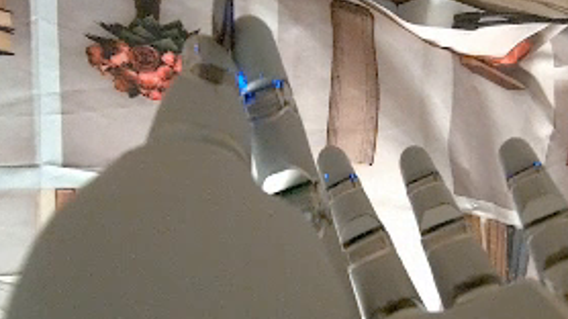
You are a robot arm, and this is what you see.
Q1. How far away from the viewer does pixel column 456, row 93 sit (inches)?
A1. 20.4

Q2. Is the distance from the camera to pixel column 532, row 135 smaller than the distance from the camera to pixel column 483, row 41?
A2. No.

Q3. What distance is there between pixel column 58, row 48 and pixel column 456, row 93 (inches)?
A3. 15.9

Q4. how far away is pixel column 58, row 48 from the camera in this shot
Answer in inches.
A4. 16.7

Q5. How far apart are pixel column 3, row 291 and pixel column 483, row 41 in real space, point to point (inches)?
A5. 20.7

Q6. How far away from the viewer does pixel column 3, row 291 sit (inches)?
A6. 17.1

